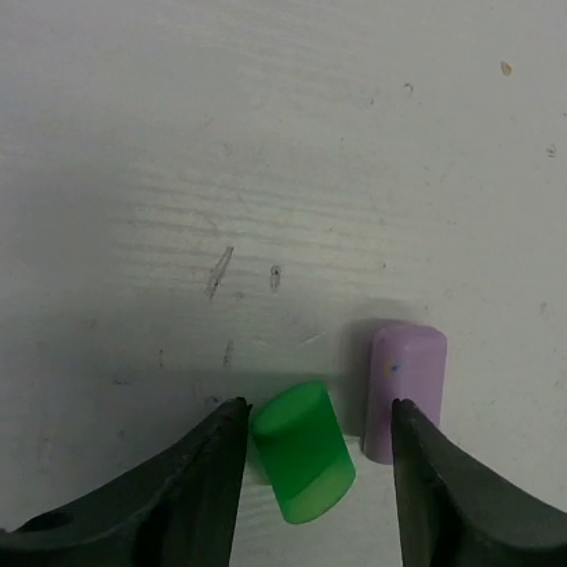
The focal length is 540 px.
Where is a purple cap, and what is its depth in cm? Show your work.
Location: (407, 367)
Edges: (370, 391), (442, 397)
Size in the image = √((442 − 370)² + (397 − 391)²) = 72 px
Real size ≈ 2.2 cm
Depth = focal length × real size ÷ size in the image = 540 × 2.2 ÷ 72 = 16.5 cm
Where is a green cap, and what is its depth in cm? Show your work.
Location: (297, 435)
Edges: (282, 393), (324, 512)
Size in the image = √((324 − 282)² + (512 − 393)²) = 126 px
Real size ≈ 3.5 cm
Depth = focal length × real size ÷ size in the image = 540 × 3.5 ÷ 126 = 15.0 cm
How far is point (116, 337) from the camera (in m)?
0.13
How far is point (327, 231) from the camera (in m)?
0.15
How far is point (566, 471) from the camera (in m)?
0.22
